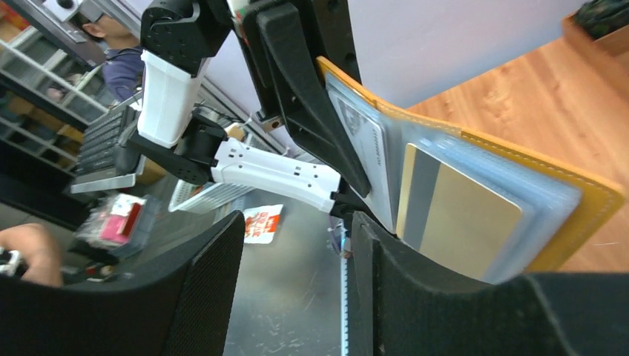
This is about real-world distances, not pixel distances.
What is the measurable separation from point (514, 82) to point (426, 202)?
1.841 ft

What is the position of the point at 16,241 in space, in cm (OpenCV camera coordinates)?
(-76.0, 16.8, 81.6)

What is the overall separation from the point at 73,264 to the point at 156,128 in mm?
4301

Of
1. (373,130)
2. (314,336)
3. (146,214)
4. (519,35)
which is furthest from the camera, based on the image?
(146,214)

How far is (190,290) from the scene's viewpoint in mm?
83

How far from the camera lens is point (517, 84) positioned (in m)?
0.57

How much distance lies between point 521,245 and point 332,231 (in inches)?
21.41

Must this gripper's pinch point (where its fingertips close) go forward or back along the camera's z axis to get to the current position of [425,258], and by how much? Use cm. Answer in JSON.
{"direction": "back", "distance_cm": 5.9}

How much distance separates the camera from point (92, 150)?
0.73 m

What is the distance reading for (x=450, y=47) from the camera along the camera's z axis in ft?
2.06

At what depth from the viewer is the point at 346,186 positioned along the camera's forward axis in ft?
1.61

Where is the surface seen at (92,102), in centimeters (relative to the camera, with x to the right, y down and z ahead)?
(-253.9, -85.2, 366.2)

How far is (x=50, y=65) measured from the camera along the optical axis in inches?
136.68

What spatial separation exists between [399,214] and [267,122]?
119mm

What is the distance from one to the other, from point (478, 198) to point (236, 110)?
71.0 cm

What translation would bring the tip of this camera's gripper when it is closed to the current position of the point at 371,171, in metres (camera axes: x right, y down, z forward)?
(0.042, -0.022, 0.043)

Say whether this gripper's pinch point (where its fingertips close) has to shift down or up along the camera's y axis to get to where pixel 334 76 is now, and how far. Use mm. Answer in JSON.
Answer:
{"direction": "up", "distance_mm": 76}

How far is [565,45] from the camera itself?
0.55 meters

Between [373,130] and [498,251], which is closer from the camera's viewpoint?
[498,251]

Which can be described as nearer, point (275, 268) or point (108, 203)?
point (275, 268)

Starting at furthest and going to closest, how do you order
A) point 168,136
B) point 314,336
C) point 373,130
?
1. point 314,336
2. point 168,136
3. point 373,130

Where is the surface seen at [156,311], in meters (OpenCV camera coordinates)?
(-0.032, 0.028, 0.065)

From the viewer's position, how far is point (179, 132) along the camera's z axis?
0.43 m

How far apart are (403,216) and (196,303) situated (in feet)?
0.41

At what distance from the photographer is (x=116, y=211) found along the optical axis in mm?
3299

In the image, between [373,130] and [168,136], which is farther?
[168,136]

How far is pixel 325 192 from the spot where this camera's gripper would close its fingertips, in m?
0.33
